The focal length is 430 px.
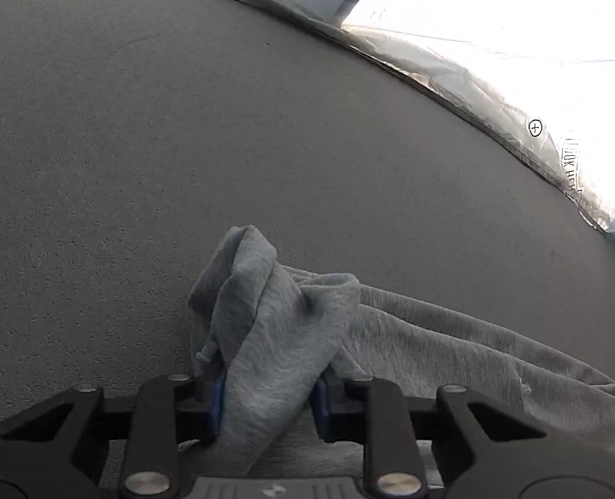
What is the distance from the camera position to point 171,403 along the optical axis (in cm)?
8.6

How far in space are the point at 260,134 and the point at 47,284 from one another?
0.178 meters

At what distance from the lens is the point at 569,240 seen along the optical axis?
569mm

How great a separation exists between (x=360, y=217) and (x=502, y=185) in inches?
12.13

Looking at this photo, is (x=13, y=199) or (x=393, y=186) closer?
(x=13, y=199)

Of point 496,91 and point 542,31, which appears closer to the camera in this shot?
point 542,31

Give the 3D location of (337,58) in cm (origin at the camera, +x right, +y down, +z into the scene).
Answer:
(3.6, -20.9, 43.0)

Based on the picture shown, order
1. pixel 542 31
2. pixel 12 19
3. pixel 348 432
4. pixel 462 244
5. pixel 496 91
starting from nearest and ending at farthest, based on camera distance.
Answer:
pixel 348 432, pixel 12 19, pixel 462 244, pixel 542 31, pixel 496 91

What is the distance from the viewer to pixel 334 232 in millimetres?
268

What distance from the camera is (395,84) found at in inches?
18.78

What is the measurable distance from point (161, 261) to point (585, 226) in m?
0.769

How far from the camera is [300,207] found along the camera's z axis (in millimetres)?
264

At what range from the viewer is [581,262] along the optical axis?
0.558 meters

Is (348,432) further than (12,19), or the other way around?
(12,19)

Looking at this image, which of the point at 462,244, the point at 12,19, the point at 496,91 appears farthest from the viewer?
the point at 496,91

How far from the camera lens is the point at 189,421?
9.0cm

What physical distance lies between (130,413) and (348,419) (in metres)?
0.052

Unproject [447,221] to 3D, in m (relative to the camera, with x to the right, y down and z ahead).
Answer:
(0.126, -0.025, 0.364)

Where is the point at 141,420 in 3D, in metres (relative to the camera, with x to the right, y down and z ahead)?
(-0.034, 0.036, 0.078)

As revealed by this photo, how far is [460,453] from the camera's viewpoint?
0.245ft

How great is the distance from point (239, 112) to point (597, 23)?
49.4 cm

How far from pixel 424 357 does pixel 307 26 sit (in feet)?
1.229

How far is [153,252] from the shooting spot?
7.58 inches
